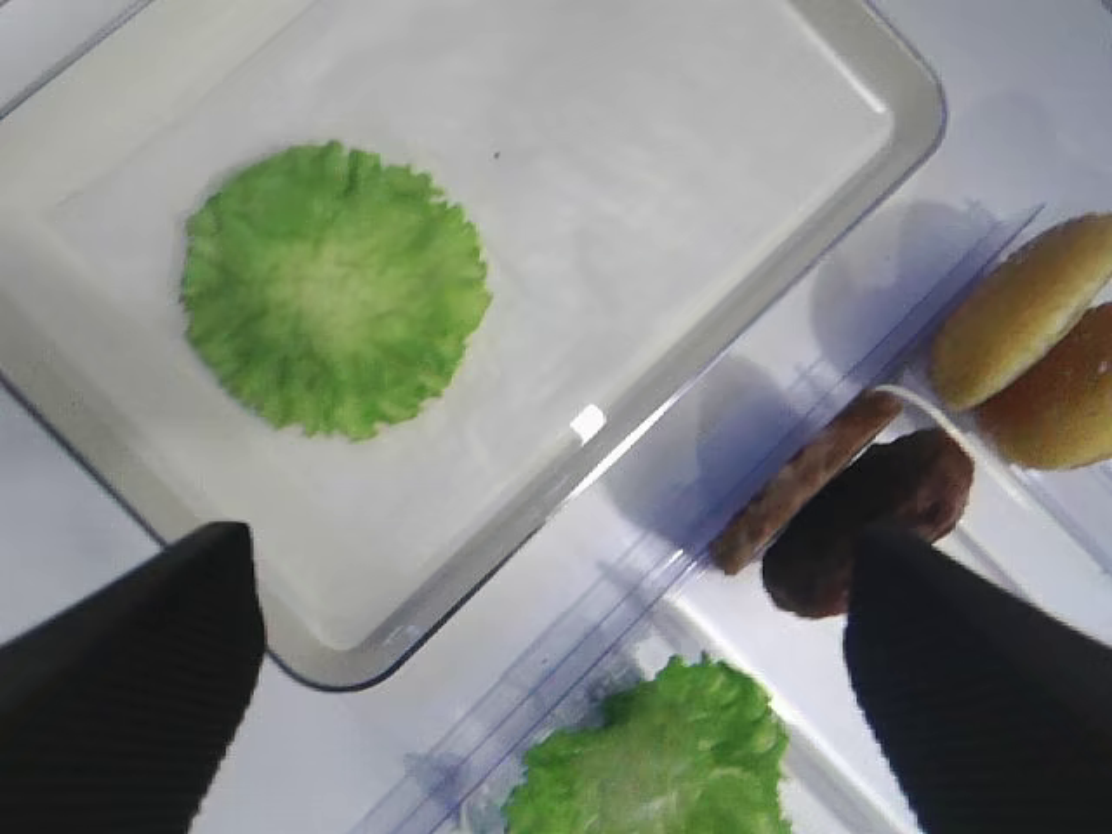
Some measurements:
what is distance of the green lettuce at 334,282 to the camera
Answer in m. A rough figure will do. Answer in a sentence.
Along the camera's viewing axis, the green lettuce at 334,282 is 0.33m out.
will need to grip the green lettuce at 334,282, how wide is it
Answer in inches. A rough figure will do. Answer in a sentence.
The real width of the green lettuce at 334,282 is roughly 5in.
